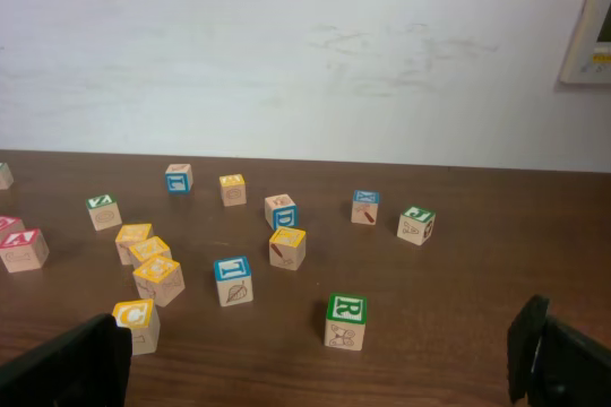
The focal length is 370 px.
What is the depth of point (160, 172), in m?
0.59
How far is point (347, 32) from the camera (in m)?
0.54
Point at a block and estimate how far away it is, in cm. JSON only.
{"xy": [134, 312], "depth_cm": 28.7}
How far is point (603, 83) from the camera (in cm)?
54.4
